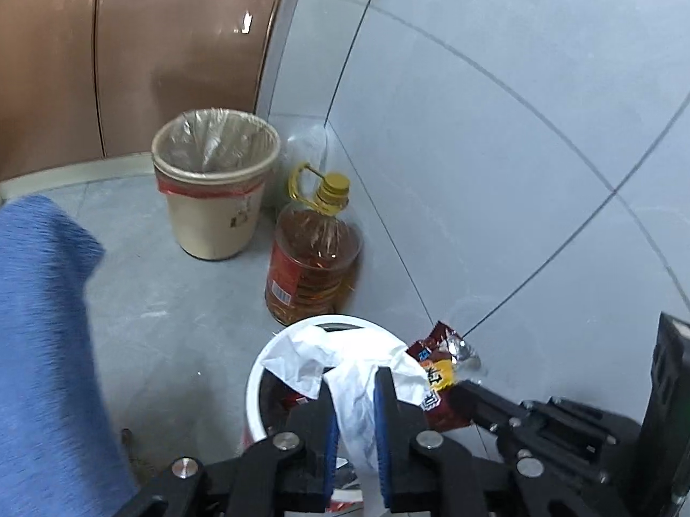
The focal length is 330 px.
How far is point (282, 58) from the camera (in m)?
0.545
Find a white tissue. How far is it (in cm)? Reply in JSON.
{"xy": [299, 358], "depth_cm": 12.4}
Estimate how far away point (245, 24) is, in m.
0.565
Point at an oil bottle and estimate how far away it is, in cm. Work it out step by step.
Location: (317, 235)
Opposite edges: (274, 237), (354, 261)
Size in the image = √((354 − 274)² + (261 − 237)²) = 84 px
Physical size ≈ 14.6 cm
Distance from the camera = focal length × physical size ÷ size in the image = 330 × 14.6 ÷ 84 = 57.4 cm
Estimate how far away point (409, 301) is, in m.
0.501
